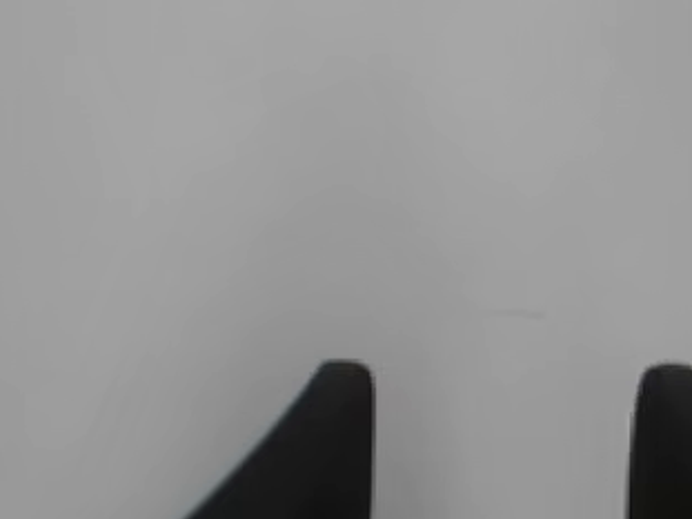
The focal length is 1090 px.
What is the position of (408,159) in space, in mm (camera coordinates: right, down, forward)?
(24, -39, 434)

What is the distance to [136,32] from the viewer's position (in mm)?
492

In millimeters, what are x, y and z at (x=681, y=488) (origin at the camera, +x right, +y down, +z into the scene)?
(30, 21, 98)

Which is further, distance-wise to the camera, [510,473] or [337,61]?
[337,61]

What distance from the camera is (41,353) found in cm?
39.2

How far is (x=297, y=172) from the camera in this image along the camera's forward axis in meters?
0.433

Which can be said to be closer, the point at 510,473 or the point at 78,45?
the point at 510,473

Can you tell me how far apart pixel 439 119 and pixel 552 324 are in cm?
10.9

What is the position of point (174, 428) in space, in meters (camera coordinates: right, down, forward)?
(-0.053, 0.053, 0.369)

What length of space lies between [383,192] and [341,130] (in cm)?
3.8

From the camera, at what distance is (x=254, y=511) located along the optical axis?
9.2 cm

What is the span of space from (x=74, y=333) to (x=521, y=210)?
164mm

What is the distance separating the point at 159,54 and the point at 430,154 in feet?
0.433

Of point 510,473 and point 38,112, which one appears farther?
point 38,112

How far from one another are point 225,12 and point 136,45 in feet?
0.138

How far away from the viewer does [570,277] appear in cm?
39.2

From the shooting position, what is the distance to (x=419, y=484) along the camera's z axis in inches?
13.76

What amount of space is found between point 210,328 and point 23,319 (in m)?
0.064

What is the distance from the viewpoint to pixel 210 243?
1.362ft

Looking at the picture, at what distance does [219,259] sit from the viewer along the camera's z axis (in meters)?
0.410

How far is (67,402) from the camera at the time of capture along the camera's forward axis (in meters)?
0.379
